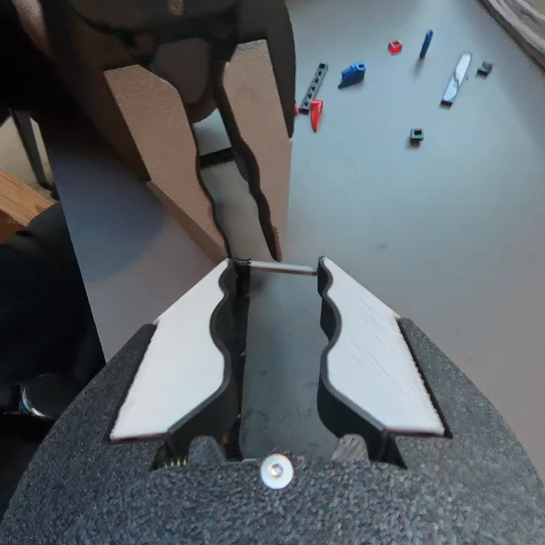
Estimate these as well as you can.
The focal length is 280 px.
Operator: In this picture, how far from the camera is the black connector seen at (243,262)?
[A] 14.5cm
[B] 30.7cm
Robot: A
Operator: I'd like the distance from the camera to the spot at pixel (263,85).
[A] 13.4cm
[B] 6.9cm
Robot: A
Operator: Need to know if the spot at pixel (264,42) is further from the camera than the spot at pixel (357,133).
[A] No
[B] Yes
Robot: A
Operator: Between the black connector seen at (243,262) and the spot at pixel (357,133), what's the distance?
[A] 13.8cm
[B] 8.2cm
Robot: A
